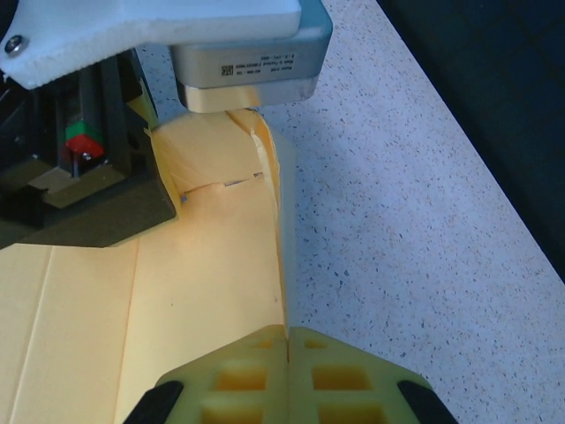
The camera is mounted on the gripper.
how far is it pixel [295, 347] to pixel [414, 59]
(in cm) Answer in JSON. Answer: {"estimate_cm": 40.8}
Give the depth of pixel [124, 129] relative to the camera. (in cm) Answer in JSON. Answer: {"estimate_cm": 9.5}
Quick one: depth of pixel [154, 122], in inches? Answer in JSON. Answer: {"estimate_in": 5.9}
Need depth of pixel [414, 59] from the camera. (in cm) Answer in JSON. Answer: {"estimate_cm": 39.4}
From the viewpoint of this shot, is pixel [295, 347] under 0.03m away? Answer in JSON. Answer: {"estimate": false}
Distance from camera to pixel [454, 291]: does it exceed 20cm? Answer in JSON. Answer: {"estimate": true}
